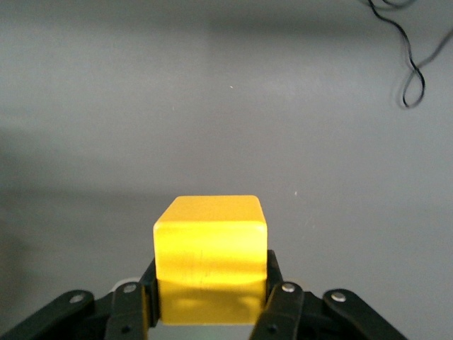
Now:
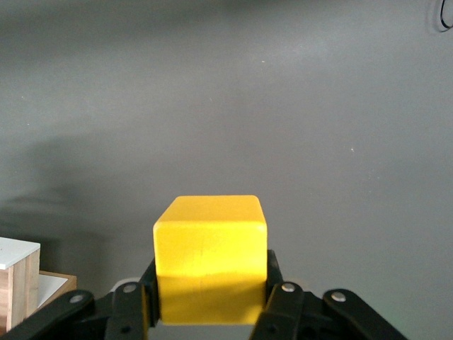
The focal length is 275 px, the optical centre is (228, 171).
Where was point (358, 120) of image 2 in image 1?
[307, 168]
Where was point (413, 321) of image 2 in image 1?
out of view
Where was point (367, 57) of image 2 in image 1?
[330, 111]
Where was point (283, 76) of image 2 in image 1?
[247, 106]
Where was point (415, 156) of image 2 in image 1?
[353, 216]
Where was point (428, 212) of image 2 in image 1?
[352, 271]
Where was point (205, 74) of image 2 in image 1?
[173, 83]
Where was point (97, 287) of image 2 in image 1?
[16, 259]
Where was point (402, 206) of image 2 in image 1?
[329, 260]
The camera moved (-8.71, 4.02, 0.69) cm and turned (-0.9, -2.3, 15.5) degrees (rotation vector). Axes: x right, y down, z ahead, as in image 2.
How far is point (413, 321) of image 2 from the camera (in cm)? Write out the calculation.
In image 1: out of view, so can't triangulate
Depth ≈ 65.6 cm
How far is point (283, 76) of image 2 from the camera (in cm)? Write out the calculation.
In image 1: (247, 106)
Lens distortion: small
With the camera's turn undone = (247, 106) rotated by (0.9, 2.3, -15.5) degrees = (239, 97)
Parallax in x = 239 - 283 = -44 px
Pixels from centre = 239 - 228 = 11 px
Depth = (focal length · move right - pixels from centre · move ahead) / parallax = (275 · (-8.71) - 11 · 0.69) / (-44) = (-2395.25 - 7.59) / (-44) = -2402.84 / (-44) = 54.6 cm
